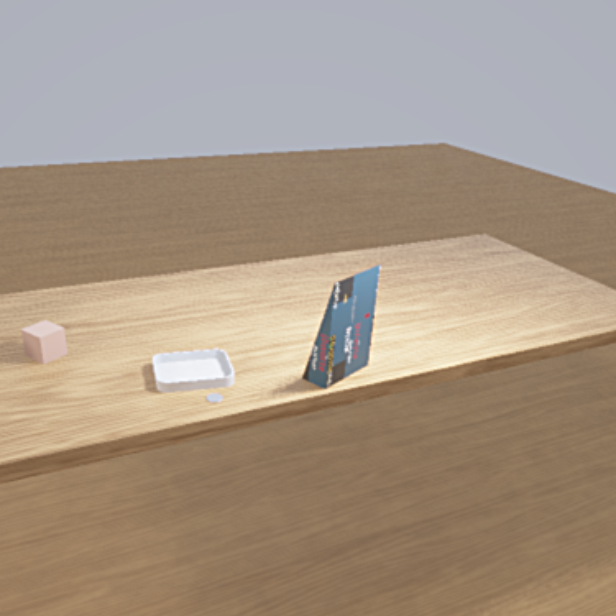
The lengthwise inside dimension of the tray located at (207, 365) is 104 millimeters.
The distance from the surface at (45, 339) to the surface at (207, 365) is 235 millimeters.
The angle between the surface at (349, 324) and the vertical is 0°.
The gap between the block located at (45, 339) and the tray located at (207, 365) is 138 millimeters.
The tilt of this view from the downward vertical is 67°.
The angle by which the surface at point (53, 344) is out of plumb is 1°.
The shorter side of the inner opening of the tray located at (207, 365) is 84 millimeters.
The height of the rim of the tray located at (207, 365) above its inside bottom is 15 millimeters.
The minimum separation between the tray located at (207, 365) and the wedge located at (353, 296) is 98 millimeters.
